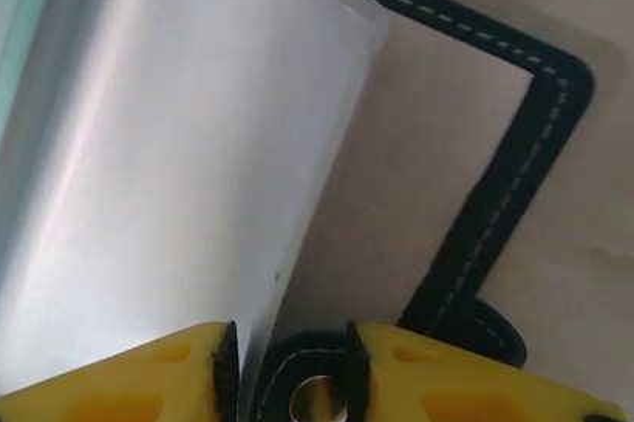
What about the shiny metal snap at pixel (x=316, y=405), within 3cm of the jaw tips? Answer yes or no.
Yes
